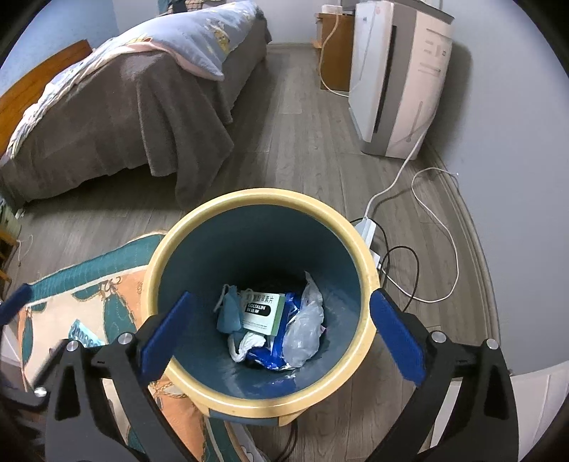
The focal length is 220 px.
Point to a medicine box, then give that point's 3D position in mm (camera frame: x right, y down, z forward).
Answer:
(263, 310), at (-30, 129, 346)

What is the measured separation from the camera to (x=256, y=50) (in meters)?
1.09

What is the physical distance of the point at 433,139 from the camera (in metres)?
0.62

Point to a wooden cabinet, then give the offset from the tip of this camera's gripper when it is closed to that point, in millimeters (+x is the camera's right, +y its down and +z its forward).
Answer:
(334, 50), offset (279, -1000, 703)

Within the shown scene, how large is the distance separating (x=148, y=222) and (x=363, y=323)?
0.66 meters

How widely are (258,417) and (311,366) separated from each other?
16.3cm

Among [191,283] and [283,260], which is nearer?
[191,283]

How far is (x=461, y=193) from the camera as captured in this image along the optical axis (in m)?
0.50

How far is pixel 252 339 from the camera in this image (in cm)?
33.7

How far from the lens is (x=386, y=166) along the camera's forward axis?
26.97 inches

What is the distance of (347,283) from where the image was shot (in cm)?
25.2

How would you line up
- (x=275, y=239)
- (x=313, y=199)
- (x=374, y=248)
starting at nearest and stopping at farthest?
1. (x=313, y=199)
2. (x=275, y=239)
3. (x=374, y=248)

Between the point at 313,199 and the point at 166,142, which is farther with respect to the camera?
the point at 166,142

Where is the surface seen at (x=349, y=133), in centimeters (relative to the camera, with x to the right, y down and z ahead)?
(27.7, -40.5, 79.7)

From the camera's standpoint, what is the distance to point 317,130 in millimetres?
807

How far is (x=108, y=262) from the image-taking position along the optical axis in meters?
0.25

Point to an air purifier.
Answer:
[395,78]

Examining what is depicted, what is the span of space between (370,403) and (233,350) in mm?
308

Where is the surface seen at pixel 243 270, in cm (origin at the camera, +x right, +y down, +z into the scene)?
(-6.6, 6.6, 37.2)

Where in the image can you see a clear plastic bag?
(303,332)

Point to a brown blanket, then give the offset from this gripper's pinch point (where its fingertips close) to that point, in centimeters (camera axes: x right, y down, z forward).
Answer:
[117,117], offset (-42.8, -33.7, 26.1)

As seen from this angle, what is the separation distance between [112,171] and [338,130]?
2.814 feet
